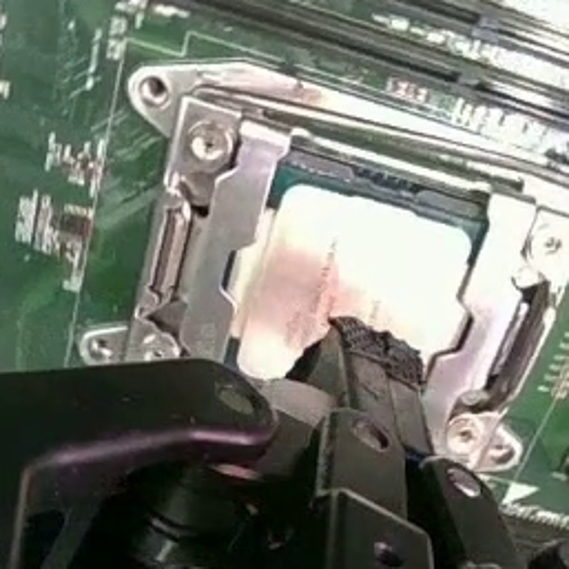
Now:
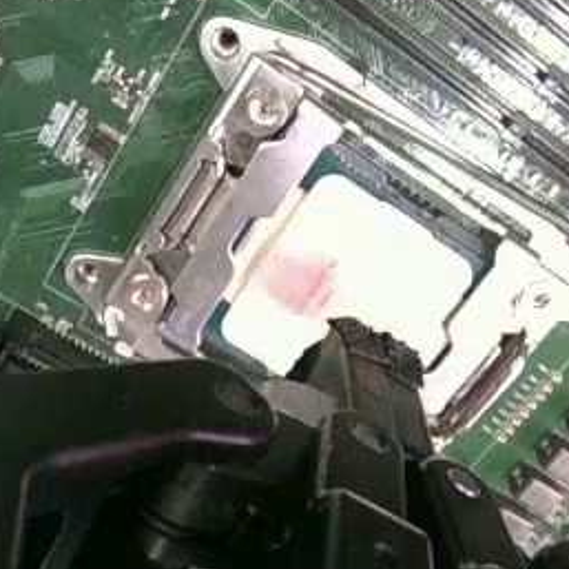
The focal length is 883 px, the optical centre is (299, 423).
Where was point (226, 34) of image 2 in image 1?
[153, 82]
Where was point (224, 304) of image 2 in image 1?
[234, 341]
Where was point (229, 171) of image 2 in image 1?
[196, 213]
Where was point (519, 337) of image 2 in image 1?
[542, 288]
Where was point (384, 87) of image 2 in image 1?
[321, 82]
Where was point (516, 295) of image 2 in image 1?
[525, 246]
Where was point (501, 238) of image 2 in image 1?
[489, 194]
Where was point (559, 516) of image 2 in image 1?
out of view
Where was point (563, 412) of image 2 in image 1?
out of view
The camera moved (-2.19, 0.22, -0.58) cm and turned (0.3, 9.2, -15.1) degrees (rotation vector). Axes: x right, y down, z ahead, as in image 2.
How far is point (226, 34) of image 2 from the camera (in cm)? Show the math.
In image 1: (153, 82)
Lens distortion: small
Corrected for the turn = (153, 82) rotated by (-0.3, -9.2, 15.1) degrees = (102, 31)
Disparity in x = 102 − 226 = -124 px
Pixels from centre = 102 − 299 = -197 px
Depth = (focal length × move right − pixels from centre × move ahead) / disparity = (883 × (-2.19) − (-197) × (-0.58)) / (-124) = (-1933.77 − 114.26) / (-124) = -2048.03 / (-124) = 16.5 cm
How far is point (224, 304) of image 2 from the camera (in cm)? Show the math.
In image 1: (234, 341)
Lens distortion: small
Corrected for the turn = (234, 341) rotated by (-0.3, -9.2, 15.1) degrees = (114, 310)
Disparity in x = 114 − 224 = -110 px
Pixels from centre = 114 − 299 = -185 px
Depth = (focal length × move right − pixels from centre × move ahead) / disparity = (883 × (-2.19) − (-185) × (-0.58)) / (-110) = (-1933.77 − 107.3) / (-110) = -2041.07 / (-110) = 18.6 cm
